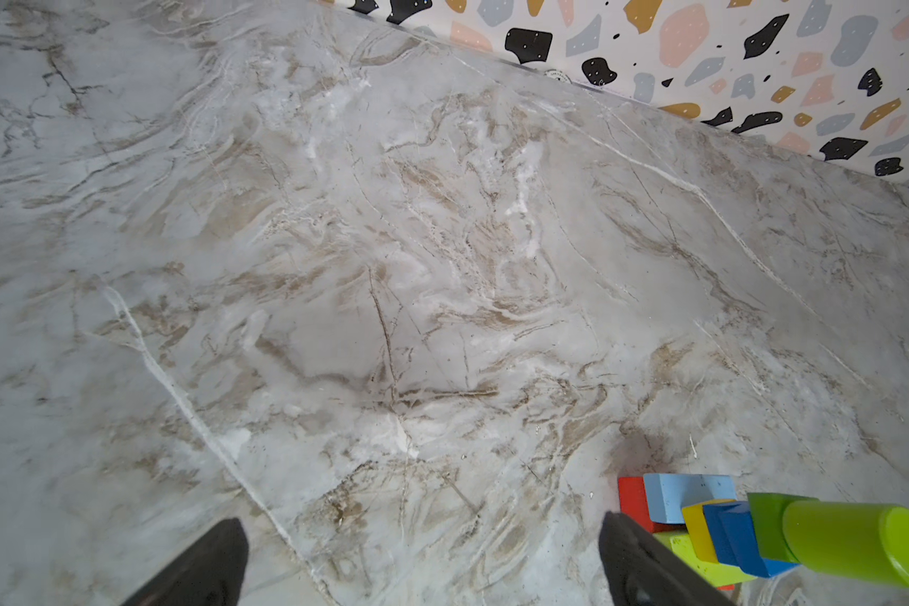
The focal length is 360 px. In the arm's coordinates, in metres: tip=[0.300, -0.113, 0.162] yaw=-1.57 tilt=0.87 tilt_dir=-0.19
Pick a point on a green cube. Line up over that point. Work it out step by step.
Green cube: at (767, 504)
Where the gripper would land: (369, 512)
Error right in the picture ~ 0.197 m
Error up in the picture ~ 0.005 m
Picture right, in the arm's axes = (cos(yaw), sin(yaw)) = (cos(-1.57), sin(-1.57)) = (0.001, -1.000)
Picture up, in the arm's axes = (-sin(yaw), cos(yaw)) = (1.000, 0.001)
Move = error right * picture right + error up * picture up = 0.197 * (0.001, -1.000) + 0.005 * (1.000, 0.001) = (0.005, -0.197) m
New position = tip + move = (0.300, -0.113) + (0.005, -0.197) = (0.305, -0.310) m
Distance to move = sqrt(0.005**2 + (-0.197)**2) = 0.197 m
Lined up already (within 0.02 m)? 0.197 >= 0.02, so no
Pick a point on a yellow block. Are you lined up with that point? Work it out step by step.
Yellow block: at (721, 575)
Where the gripper would land: (369, 512)
Error right in the picture ~ 0.219 m
Error up in the picture ~ -0.036 m
Picture right, in the arm's axes = (cos(yaw), sin(yaw)) = (cos(-1.57), sin(-1.57)) = (0.001, -1.000)
Picture up, in the arm's axes = (-sin(yaw), cos(yaw)) = (1.000, 0.001)
Move = error right * picture right + error up * picture up = 0.219 * (0.001, -1.000) + (-0.036) * (1.000, 0.001) = (-0.036, -0.219) m
New position = tip + move = (0.300, -0.113) + (-0.036, -0.219) = (0.264, -0.332) m
Distance to move = sqrt((-0.036)**2 + (-0.219)**2) = 0.222 m
Lined up (within 0.02 m)? 0.222 >= 0.02, so no
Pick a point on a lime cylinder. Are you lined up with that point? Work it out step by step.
Lime cylinder: at (849, 530)
Where the gripper would land: (369, 512)
Error right in the picture ~ 0.193 m
Error up in the picture ~ -0.004 m
Picture right, in the arm's axes = (cos(yaw), sin(yaw)) = (cos(-1.57), sin(-1.57)) = (0.001, -1.000)
Picture up, in the arm's axes = (-sin(yaw), cos(yaw)) = (1.000, 0.001)
Move = error right * picture right + error up * picture up = 0.193 * (0.001, -1.000) + (-0.004) * (1.000, 0.001) = (-0.004, -0.193) m
New position = tip + move = (0.300, -0.113) + (-0.004, -0.193) = (0.296, -0.306) m
Distance to move = sqrt((-0.004)**2 + (-0.193)**2) = 0.193 m
Lined up (within 0.02 m)? 0.193 >= 0.02, so no
